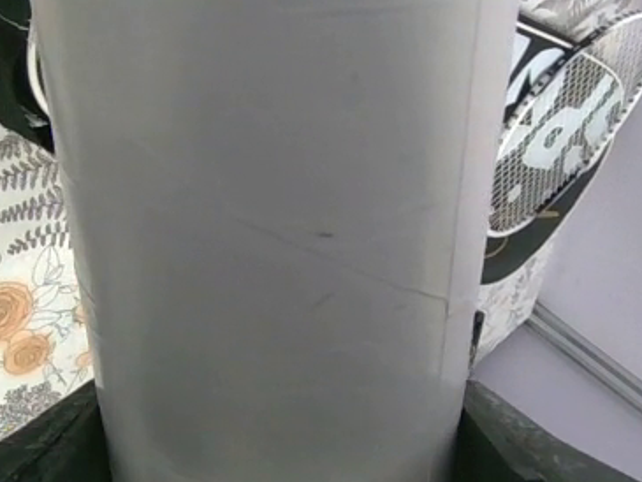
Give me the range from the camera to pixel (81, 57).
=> 8.1 centimeters
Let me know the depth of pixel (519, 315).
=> 105.7 centimeters
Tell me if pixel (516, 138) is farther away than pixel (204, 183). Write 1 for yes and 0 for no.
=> 1
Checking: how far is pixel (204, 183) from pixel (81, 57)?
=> 1.9 centimeters
